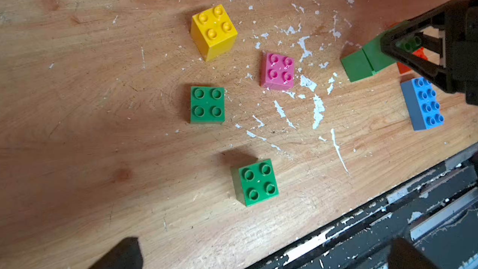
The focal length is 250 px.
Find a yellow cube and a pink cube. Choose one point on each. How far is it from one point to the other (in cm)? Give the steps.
Yellow cube: at (214, 33), depth ≈ 23.1 cm
Pink cube: at (277, 75), depth ≈ 26.2 cm
Offset across the image ≈ 6.7 cm
Depth offset = 26.2 − 23.1 = 3.1 cm
Distance = √(offset across the image² + depth offset²) = √(6.7² + 3.1²) = 7.4 cm
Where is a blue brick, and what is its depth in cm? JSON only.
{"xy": [420, 94], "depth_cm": 32.2}
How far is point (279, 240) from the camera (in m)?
0.253
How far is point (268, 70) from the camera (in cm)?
26.4
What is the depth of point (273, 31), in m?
0.295
